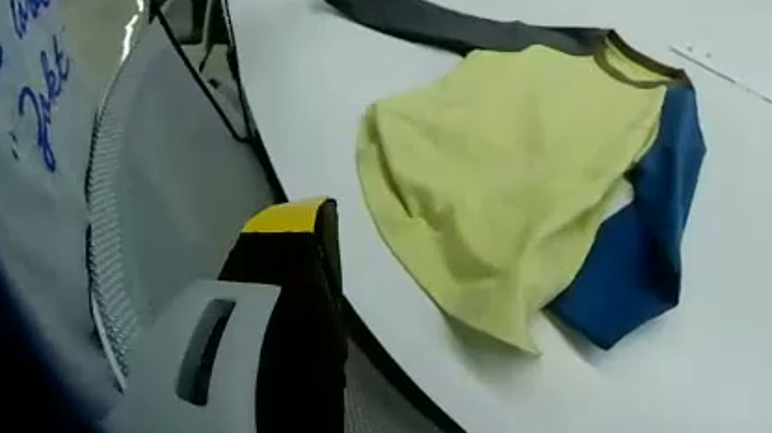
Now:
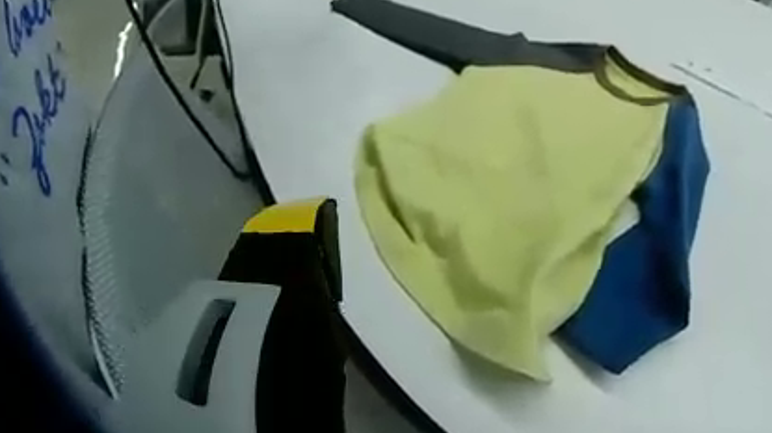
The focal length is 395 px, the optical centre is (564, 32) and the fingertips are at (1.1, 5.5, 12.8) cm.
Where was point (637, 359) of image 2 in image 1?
[626, 335]
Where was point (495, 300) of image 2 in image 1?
[488, 272]
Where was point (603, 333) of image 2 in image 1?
[594, 309]
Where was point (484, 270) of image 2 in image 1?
[478, 244]
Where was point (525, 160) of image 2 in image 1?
[522, 139]
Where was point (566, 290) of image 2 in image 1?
[558, 265]
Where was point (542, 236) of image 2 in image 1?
[535, 213]
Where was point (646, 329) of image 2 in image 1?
[636, 307]
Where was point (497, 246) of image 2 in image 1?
[491, 221]
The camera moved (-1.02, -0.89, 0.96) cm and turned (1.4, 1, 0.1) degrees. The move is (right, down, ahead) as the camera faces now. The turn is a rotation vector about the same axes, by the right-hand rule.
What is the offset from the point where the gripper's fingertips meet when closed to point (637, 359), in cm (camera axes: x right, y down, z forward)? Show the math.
In image 1: (626, 335)
Lens distortion: too large to triangulate
Depth ≈ 19.3 cm
Right of the camera ≈ 4.9 cm
Down from the camera ≈ 22.0 cm
Offset = (right, down, depth) - fingertips = (4.9, 22.0, 19.3) - (1.1, 5.5, 12.8) = (3.8, 16.5, 6.5) cm
Would closing now pinch that exact spot? no
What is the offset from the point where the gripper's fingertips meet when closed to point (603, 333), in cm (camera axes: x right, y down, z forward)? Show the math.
In image 1: (594, 309)
Lens distortion: too large to triangulate
Depth ≈ 21.9 cm
Right of the camera ≈ 2.8 cm
Down from the camera ≈ 21.4 cm
Offset = (right, down, depth) - fingertips = (2.8, 21.4, 21.9) - (1.1, 5.5, 12.8) = (1.7, 15.9, 9.1) cm
Would closing now pinch that exact spot? no
